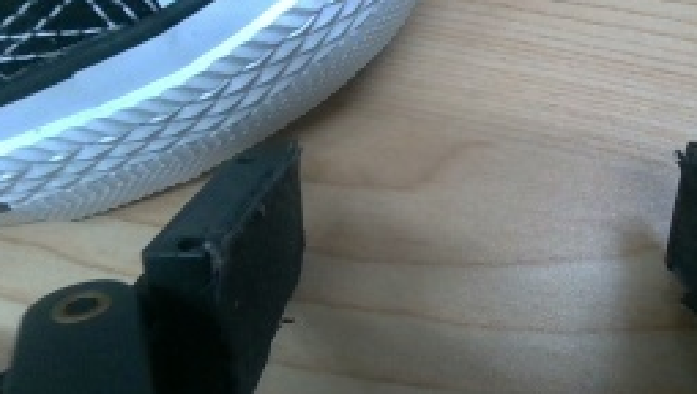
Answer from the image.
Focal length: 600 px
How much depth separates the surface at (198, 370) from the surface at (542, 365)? 26 millimeters
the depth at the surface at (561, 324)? 98 millimeters
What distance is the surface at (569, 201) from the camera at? 107 millimeters
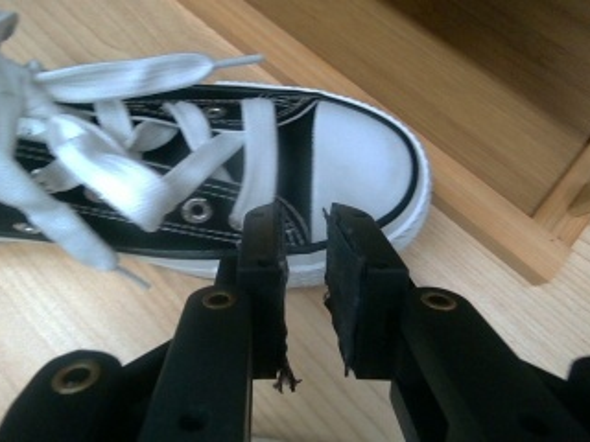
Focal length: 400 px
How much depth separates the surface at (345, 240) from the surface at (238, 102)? 58 millimeters
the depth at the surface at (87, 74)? 117 millimeters
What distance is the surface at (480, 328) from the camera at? 68 millimeters
